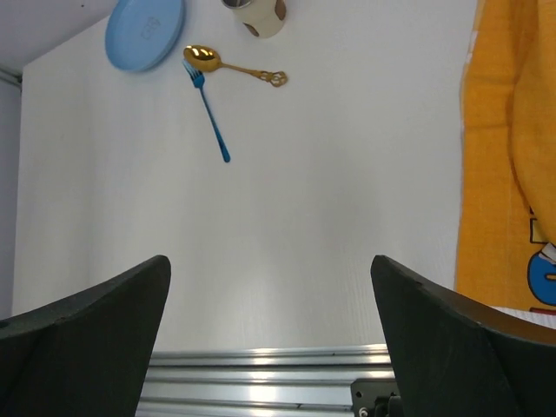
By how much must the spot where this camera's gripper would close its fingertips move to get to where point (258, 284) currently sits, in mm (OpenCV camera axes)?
(-24, 84, 338)

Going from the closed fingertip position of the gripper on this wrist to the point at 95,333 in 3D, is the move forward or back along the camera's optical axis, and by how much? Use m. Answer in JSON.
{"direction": "back", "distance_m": 0.062}

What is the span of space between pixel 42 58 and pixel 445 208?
97.2cm

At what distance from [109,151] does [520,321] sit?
2.369 ft

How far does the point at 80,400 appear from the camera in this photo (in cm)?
8.0

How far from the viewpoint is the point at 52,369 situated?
7.0cm

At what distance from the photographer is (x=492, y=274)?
0.36m

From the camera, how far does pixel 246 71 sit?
551mm

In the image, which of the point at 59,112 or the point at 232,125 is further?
the point at 59,112

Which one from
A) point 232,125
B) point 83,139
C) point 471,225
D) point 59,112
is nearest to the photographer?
point 471,225

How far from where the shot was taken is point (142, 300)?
0.383 feet

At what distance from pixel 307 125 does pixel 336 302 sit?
248mm

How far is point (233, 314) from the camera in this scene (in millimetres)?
497

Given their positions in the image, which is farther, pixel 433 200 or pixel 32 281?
pixel 32 281

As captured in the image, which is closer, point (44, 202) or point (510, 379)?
point (510, 379)

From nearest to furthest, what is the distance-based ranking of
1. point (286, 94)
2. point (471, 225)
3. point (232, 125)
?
point (471, 225), point (286, 94), point (232, 125)

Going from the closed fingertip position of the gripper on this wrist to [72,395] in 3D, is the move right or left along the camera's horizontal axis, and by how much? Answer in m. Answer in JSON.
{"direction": "left", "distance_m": 0.043}

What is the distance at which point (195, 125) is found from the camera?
580 millimetres

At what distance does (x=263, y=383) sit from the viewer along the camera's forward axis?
0.46 meters

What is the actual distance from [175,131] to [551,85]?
1.733 ft

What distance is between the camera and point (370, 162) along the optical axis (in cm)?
44.3

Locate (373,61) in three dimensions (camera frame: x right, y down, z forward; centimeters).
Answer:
(13.0, -20.5, 46.2)

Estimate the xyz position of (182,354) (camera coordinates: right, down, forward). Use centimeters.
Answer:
(-15.0, 22.4, 52.8)

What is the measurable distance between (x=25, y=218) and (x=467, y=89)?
35.22 inches

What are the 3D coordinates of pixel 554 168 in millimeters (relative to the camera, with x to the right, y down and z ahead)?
(279, -44, 339)

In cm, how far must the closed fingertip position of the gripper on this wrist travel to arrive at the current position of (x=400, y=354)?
6.3

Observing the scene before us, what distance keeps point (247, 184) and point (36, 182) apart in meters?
0.56
